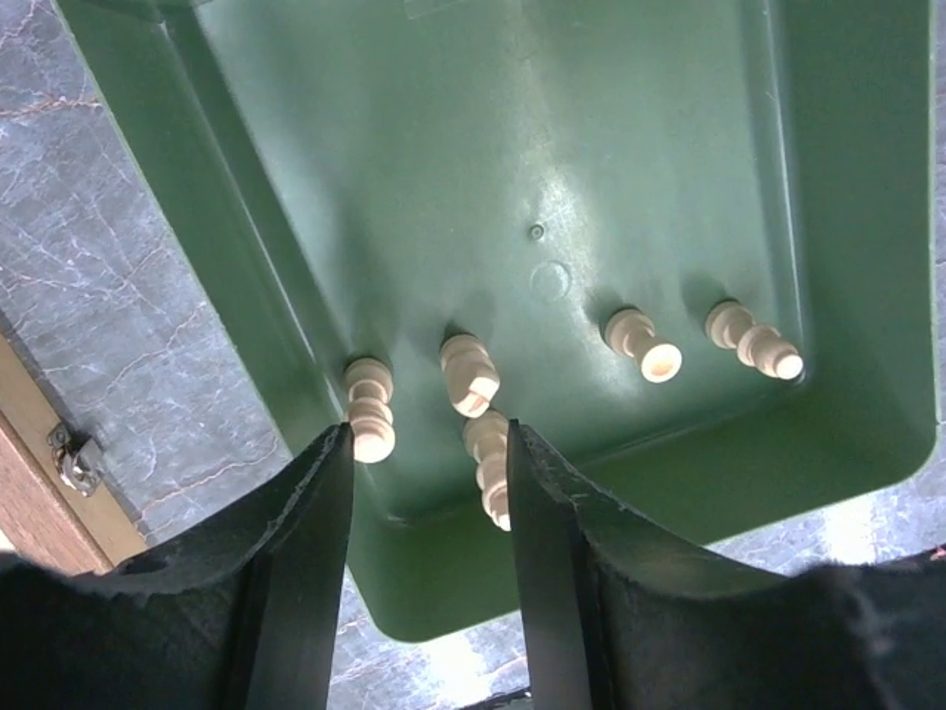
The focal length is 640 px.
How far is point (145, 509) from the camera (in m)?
0.24
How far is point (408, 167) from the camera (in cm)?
20.3
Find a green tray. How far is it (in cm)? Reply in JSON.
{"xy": [364, 133], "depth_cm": 19.8}
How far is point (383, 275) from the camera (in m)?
0.21
